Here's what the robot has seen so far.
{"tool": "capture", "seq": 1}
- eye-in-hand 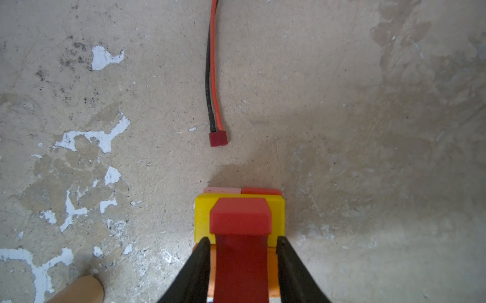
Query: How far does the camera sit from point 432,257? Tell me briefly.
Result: Roughly 13.1 centimetres from the viewpoint.
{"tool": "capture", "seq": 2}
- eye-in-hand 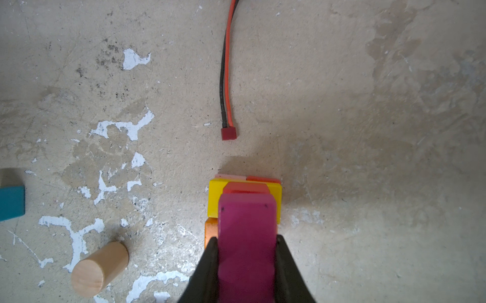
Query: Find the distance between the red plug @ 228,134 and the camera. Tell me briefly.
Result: Its depth is about 16.0 centimetres.
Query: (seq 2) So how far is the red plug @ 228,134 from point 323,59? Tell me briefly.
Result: That's roughly 11.3 centimetres.
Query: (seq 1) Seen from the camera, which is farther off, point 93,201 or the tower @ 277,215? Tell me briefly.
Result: The farther one is point 93,201.
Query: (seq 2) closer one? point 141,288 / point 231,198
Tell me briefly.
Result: It looks like point 231,198 is nearer.
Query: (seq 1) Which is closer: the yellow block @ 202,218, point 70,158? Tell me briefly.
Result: I'd say the yellow block @ 202,218.
